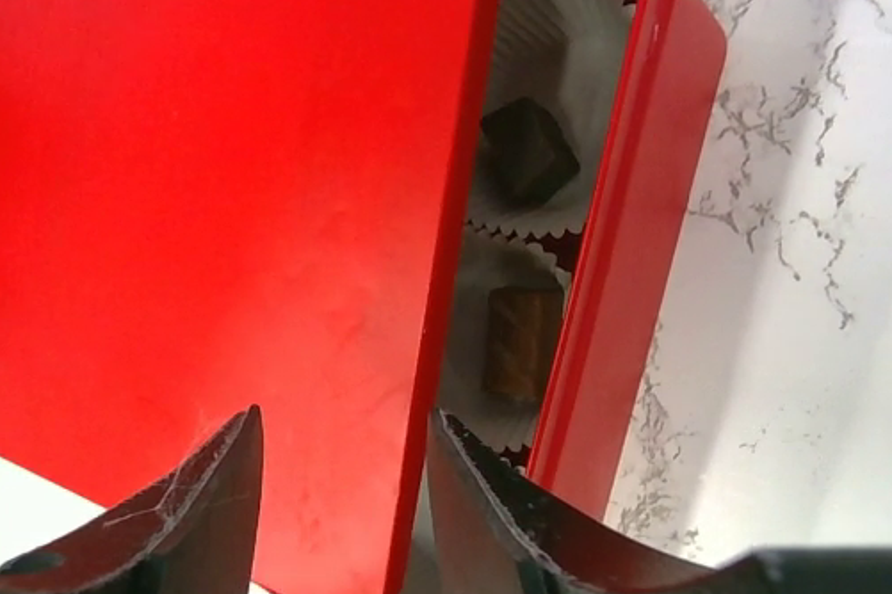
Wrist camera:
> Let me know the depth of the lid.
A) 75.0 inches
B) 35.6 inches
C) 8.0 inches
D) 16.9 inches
C) 8.0 inches
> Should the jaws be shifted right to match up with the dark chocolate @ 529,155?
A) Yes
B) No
A) Yes
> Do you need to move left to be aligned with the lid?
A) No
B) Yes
B) Yes
